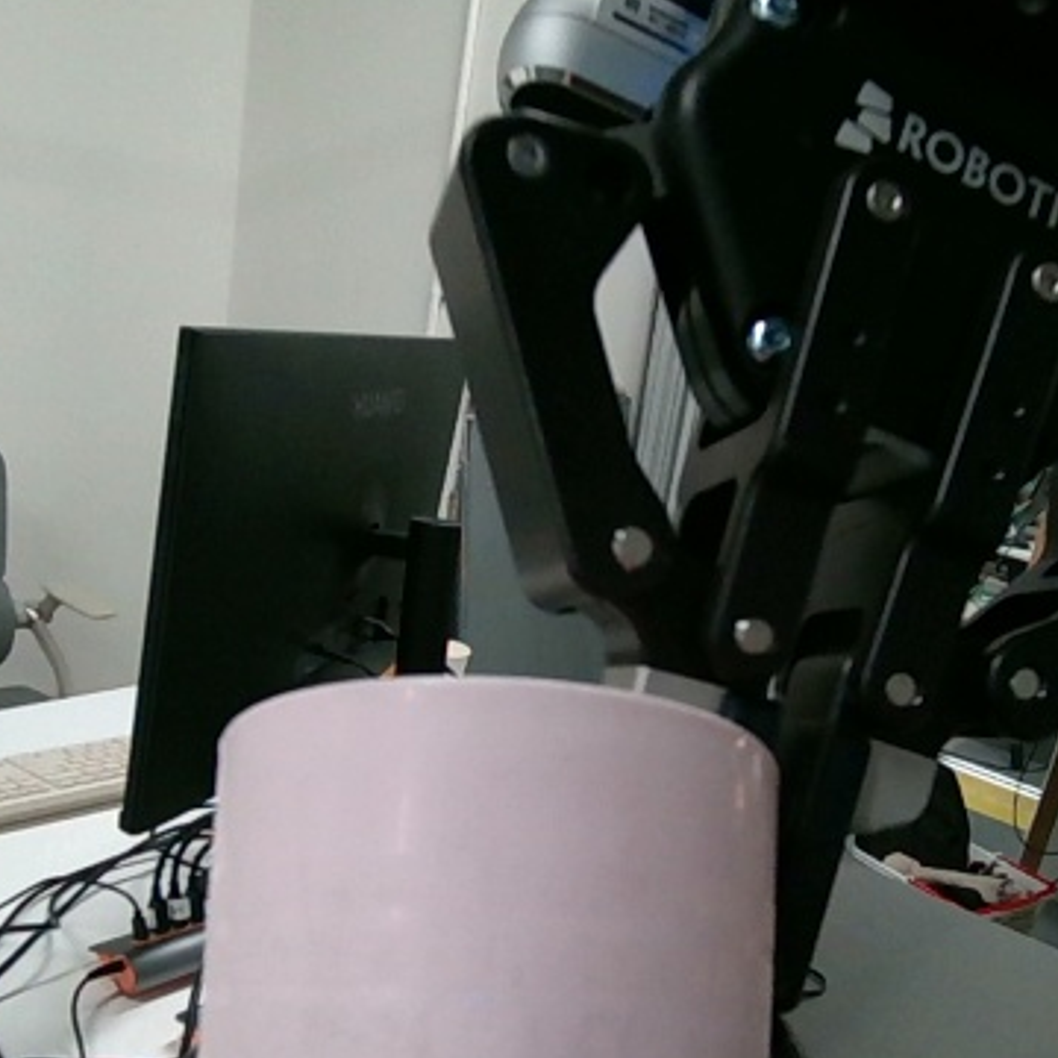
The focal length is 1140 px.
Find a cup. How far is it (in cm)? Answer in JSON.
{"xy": [486, 1050], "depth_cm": 10.6}
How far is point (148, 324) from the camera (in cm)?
239.2
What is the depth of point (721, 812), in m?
0.122
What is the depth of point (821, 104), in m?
0.159
